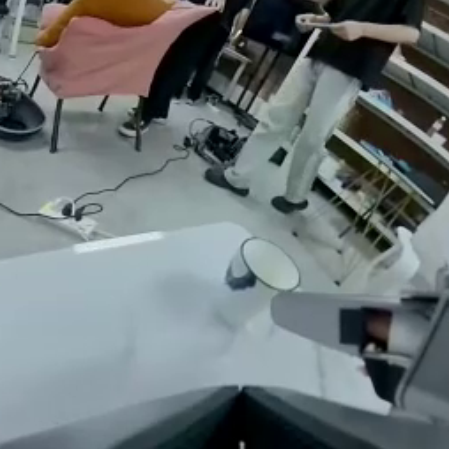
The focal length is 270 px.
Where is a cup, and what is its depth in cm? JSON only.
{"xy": [269, 258], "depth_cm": 30.5}
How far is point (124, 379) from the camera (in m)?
0.22
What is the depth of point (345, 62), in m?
1.08
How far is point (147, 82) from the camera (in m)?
1.19
